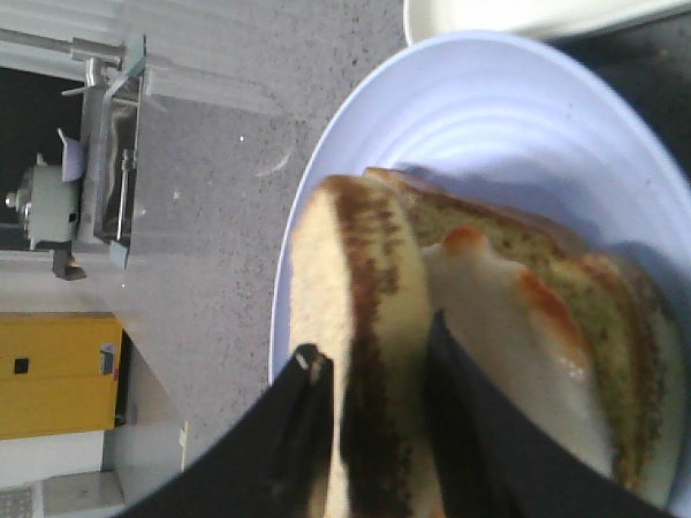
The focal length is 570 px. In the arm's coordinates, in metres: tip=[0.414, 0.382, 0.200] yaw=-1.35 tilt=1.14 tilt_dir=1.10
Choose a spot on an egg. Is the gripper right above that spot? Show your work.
Egg: at (507, 322)
Going straight down, the gripper lands at: (510, 381)
Gap right in the picture ~ 0.000 m
Gap up in the picture ~ 0.013 m
Picture right, in the arm's axes = (cos(yaw), sin(yaw)) = (cos(-1.35), sin(-1.35)) = (0.219, -0.976)
Picture up, in the arm's axes = (-sin(yaw), cos(yaw)) = (0.976, 0.219)
Move = gap right * picture right + gap up * picture up = 0.000 * (0.219, -0.976) + 0.013 * (0.976, 0.219) = (0.013, 0.003) m
Target = tip + move = (0.414, 0.382) + (0.013, 0.003) = (0.427, 0.385) m
Length of the move = sqrt(0.013**2 + 0.003**2) = 0.013 m
Lined up (within 0.02 m)? 0.013 < 0.02, so yes
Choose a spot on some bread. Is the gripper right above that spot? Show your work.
Bread: at (346, 265)
Going straight down, the gripper lands at: (510, 381)
Gap right in the picture ~ 0.003 m
Gap up in the picture ~ 0.023 m
Picture right, in the arm's axes = (cos(yaw), sin(yaw)) = (cos(-1.35), sin(-1.35)) = (0.219, -0.976)
Picture up, in the arm's axes = (-sin(yaw), cos(yaw)) = (0.976, 0.219)
Move = gap right * picture right + gap up * picture up = 0.003 * (0.219, -0.976) + 0.023 * (0.976, 0.219) = (0.023, 0.002) m
Target = tip + move = (0.414, 0.382) + (0.023, 0.002) = (0.437, 0.384) m
Length of the move = sqrt(0.023**2 + 0.002**2) = 0.023 m
Lined up (within 0.02 m)? 0.023 >= 0.02, so no
